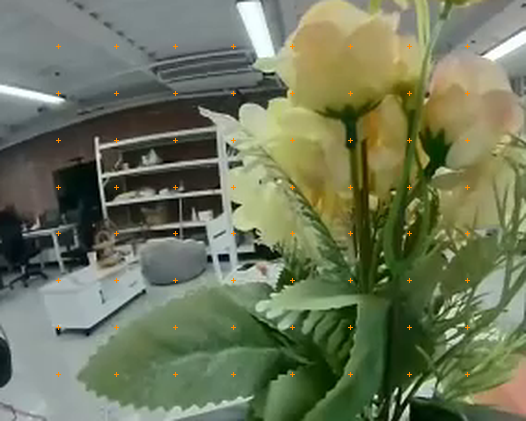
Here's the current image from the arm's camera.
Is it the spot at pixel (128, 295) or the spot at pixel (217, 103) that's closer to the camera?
The closer one is the spot at pixel (128, 295).
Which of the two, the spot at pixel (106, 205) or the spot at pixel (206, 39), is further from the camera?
The spot at pixel (106, 205) is the more distant one.
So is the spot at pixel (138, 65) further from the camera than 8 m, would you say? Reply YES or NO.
NO
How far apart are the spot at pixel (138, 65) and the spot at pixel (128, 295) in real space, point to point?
About 2.79 m, straight-line.
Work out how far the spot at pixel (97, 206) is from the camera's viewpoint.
Close to 4.15 m.
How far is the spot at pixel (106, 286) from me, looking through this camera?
Maybe 2.60 m.
